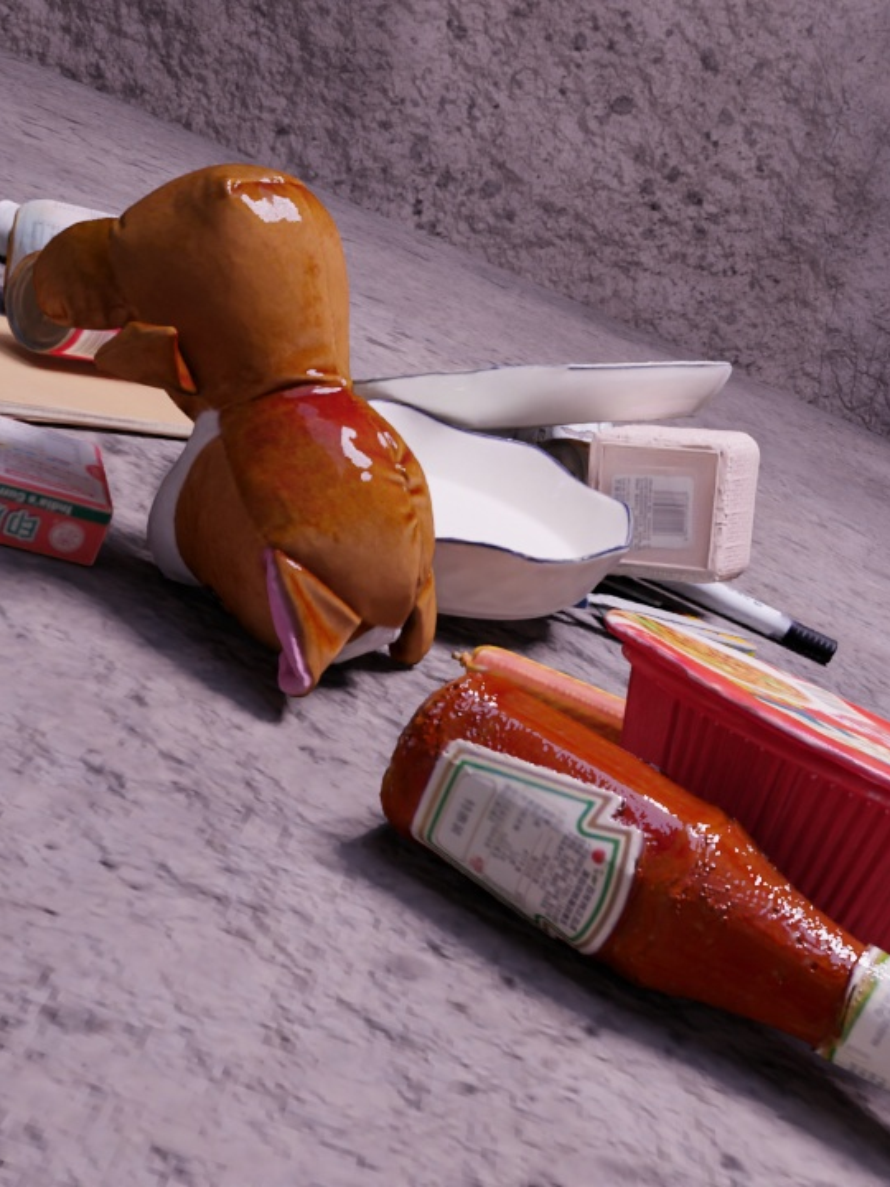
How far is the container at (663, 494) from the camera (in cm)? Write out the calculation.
Edge pixels: (586, 478), (758, 478)
Actual size parallel to the image plane ≈ 9.8 cm
Size in pixels = 758 − 586 = 172 px
Focal length ≈ 1510 px
Depth = focal length × actual size ÷ size in pixels = 1510 × 9.8 ÷ 172 = 86.0 cm
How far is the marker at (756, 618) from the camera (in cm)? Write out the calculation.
Edge pixels: (654, 581), (828, 663)
Actual size parallel to the image plane ≈ 11.8 cm
Size in pixels = √((828 − 654)² + (663 − 581)²) = 192 px
Depth = focal length × actual size ÷ size in pixels = 1510 × 11.8 ÷ 192 = 92.8 cm
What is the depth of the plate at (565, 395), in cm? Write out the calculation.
Edge pixels: (360, 395), (731, 373)
Actual size parallel to the image plane ≈ 22.7 cm
Size in pixels = √((731 − 360)² + (395 − 373)²) = 372 px
Depth = focal length × actual size ÷ size in pixels = 1510 × 22.7 ÷ 372 = 92.1 cm
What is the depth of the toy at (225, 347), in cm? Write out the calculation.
Edge pixels: (98, 219), (413, 666)
Actual size parallel to the image plane ≈ 20.7 cm
Size in pixels = √((413 − 98)² + (666 − 219)²) = 547 px
Depth = focal length × actual size ÷ size in pixels = 1510 × 20.7 ÷ 547 = 57.1 cm
